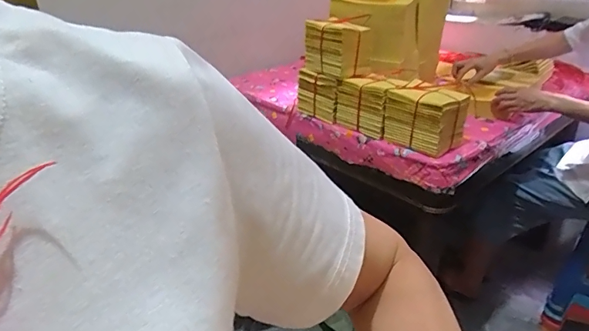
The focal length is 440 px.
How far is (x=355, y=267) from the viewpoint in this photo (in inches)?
10.29

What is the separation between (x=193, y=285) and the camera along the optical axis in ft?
0.543

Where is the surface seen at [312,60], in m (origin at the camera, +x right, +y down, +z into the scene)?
(0.054, -0.316, 1.314)

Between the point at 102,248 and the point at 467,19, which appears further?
the point at 467,19

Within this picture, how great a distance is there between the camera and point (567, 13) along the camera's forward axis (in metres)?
1.639

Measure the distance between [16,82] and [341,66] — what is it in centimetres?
114.2

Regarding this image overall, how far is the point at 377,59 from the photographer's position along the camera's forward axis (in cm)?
128.0

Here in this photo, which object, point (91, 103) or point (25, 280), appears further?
point (91, 103)

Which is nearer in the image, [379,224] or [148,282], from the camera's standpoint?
[148,282]

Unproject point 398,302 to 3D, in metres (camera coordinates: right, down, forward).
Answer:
(0.069, 0.091, 0.288)

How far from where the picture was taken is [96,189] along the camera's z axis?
156 millimetres

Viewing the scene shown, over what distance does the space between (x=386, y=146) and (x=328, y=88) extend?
0.251 m

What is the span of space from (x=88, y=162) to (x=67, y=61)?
1.68 inches

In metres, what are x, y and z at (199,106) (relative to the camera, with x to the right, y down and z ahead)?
(-0.041, -0.025, 0.189)

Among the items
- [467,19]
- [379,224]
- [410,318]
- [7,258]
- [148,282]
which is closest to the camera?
[7,258]

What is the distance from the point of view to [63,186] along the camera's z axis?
0.149 m

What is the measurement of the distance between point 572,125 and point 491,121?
0.419 m

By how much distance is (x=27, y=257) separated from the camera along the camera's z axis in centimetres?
13.4

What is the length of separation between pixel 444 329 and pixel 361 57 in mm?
1081

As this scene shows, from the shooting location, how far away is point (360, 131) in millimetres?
1242

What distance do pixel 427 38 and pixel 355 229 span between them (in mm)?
1314

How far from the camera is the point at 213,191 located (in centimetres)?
18.4

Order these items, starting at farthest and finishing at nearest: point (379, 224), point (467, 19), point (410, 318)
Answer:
point (467, 19) → point (379, 224) → point (410, 318)
